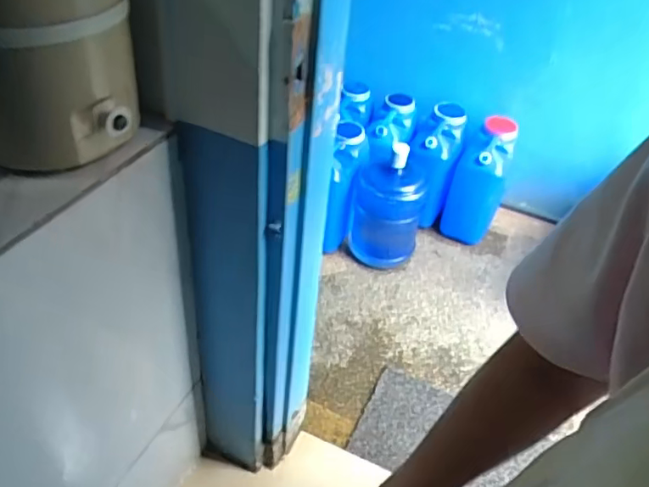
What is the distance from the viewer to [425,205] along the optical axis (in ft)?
6.843

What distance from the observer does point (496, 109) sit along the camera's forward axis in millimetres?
2453

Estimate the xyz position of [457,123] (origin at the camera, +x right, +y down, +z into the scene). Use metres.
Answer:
(0.562, -0.511, 2.368)

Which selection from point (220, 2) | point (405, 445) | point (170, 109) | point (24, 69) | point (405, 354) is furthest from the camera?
point (405, 354)

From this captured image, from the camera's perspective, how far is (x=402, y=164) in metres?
1.990

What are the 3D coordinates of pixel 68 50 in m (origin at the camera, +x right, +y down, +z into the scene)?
(-0.266, -0.200, 0.556)

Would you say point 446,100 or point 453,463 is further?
point 446,100

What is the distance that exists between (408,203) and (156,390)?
3.999 feet

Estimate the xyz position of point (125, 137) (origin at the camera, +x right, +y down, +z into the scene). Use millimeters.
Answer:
(-242, -129, 656)

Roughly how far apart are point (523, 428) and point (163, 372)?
734 mm

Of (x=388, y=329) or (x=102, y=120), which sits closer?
(x=102, y=120)

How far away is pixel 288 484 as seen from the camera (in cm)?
129.0

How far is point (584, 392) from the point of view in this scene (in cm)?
42.1

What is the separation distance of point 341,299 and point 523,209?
1.003 m

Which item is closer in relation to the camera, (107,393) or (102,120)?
(102,120)

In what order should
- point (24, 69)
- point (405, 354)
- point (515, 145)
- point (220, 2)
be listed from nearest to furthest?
point (24, 69), point (220, 2), point (405, 354), point (515, 145)

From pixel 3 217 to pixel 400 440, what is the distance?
4.221 ft

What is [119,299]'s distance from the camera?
847 millimetres

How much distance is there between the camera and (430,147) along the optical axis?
2211mm

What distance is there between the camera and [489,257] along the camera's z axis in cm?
225.3

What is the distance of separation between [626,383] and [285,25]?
52.2cm

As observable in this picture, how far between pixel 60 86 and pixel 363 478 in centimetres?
111.4

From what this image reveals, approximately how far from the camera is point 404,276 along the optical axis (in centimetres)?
212.9
